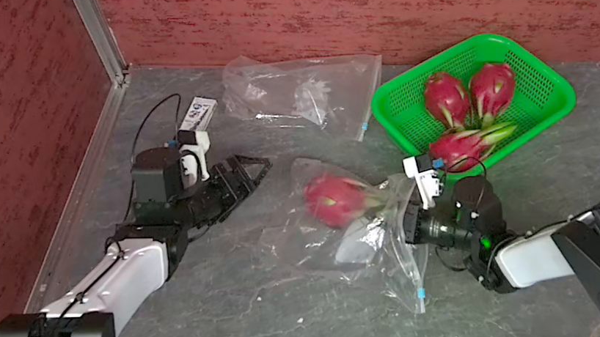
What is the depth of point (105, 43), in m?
1.181
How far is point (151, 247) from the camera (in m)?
0.619
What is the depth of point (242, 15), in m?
1.152
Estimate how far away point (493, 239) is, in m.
0.784
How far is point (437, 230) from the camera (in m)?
0.824
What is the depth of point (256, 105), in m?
1.140
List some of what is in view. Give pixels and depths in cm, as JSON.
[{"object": "green plastic basket", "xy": [543, 95], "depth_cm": 112.7}]
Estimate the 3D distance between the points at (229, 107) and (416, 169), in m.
0.405
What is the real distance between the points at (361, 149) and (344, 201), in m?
0.203
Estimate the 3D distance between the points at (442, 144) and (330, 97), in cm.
29.8
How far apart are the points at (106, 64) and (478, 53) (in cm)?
84.7
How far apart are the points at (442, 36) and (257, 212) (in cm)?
55.6
